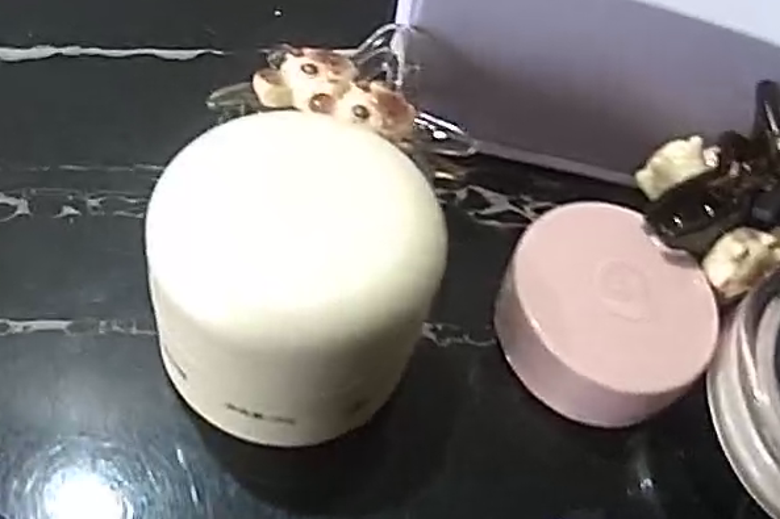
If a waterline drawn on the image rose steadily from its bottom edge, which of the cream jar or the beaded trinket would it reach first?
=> the cream jar
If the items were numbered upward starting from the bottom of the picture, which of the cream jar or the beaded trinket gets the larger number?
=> the beaded trinket
